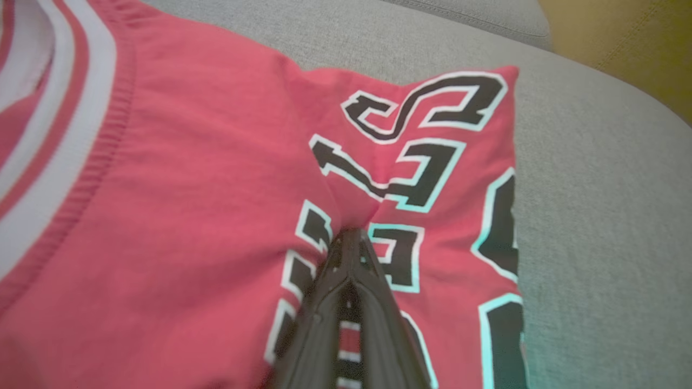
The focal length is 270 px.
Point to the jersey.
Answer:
(215, 189)

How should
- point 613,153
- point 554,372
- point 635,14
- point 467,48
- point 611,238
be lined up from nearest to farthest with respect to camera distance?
point 554,372 < point 611,238 < point 613,153 < point 467,48 < point 635,14

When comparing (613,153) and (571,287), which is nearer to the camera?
(571,287)

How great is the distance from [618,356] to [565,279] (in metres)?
0.033

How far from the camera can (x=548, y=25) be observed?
39.1 centimetres

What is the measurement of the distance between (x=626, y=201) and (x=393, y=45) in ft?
0.547

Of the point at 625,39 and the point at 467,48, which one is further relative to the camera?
the point at 625,39

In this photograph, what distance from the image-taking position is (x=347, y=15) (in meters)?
0.195

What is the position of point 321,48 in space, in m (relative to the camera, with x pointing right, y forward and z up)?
(-0.015, 0.163, 0.103)

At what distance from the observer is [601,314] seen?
0.104 metres

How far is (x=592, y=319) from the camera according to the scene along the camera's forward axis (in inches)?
4.06

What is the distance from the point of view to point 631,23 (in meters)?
0.349

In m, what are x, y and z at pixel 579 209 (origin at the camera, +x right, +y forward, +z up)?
(0.115, 0.129, 0.003)

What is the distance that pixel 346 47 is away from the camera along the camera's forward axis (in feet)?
0.548

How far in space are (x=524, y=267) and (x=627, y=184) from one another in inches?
4.01

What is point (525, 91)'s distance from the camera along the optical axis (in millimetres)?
178

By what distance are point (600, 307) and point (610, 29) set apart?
51.4cm

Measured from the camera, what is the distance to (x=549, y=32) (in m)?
0.391
